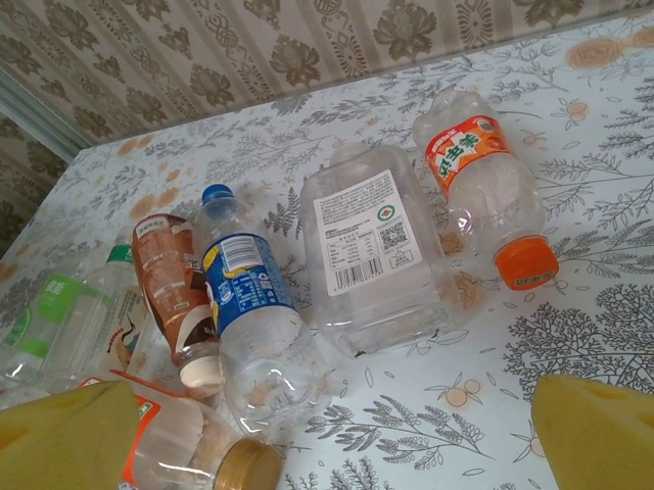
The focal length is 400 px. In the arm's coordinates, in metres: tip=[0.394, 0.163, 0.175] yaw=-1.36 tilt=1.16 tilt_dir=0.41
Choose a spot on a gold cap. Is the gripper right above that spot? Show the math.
Gold cap: pixel (250, 467)
Where the gripper would land: (460, 484)
Offset right in the image ≈ -0.104 m
Offset up in the image ≈ 0.011 m
Image right, in the arm's axes = (cos(yaw), sin(yaw)) = (cos(-1.36), sin(-1.36)) = (0.209, -0.978)
Image up, in the arm's axes = (-sin(yaw), cos(yaw)) = (0.978, 0.209)
Move = offset right × image right + offset up × image up = -0.104 × (0.209, -0.978) + 0.011 × (0.978, 0.209) = (-0.011, 0.104) m
Goal = tip + move = (0.394, 0.163) + (-0.011, 0.104) = (0.383, 0.267) m
Length of the move = √((-0.011)² + 0.104²) = 0.105 m
Lined up (within 0.02 m)? 0.105 ≥ 0.02, so no
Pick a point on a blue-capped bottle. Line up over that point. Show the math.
Blue-capped bottle: pixel (271, 359)
Where the gripper would land: (460, 484)
Offset right in the image ≈ -0.084 m
Offset up in the image ≈ 0.063 m
Image right, in the arm's axes = (cos(yaw), sin(yaw)) = (cos(-1.36), sin(-1.36)) = (0.209, -0.978)
Image up, in the arm's axes = (-sin(yaw), cos(yaw)) = (0.978, 0.209)
Move = offset right × image right + offset up × image up = -0.084 × (0.209, -0.978) + 0.063 × (0.978, 0.209) = (0.044, 0.095) m
Goal = tip + move = (0.394, 0.163) + (0.044, 0.095) = (0.438, 0.258) m
Length of the move = √(0.044² + 0.095²) = 0.105 m
Already lined up (within 0.02 m)? 0.105 ≥ 0.02, so no
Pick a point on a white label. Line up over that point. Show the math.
White label: pixel (369, 244)
Where the gripper would land: (460, 484)
Offset right in the image ≈ -0.020 m
Offset up in the image ≈ 0.128 m
Image right, in the arm's axes = (cos(yaw), sin(yaw)) = (cos(-1.36), sin(-1.36)) = (0.209, -0.978)
Image up, in the arm's axes = (-sin(yaw), cos(yaw)) = (0.978, 0.209)
Move = offset right × image right + offset up × image up = -0.020 × (0.209, -0.978) + 0.128 × (0.978, 0.209) = (0.121, 0.046) m
Goal = tip + move = (0.394, 0.163) + (0.121, 0.046) = (0.515, 0.209) m
Length of the move = √(0.121² + 0.046²) = 0.129 m
Already lined up (within 0.02 m)? 0.129 ≥ 0.02, so no
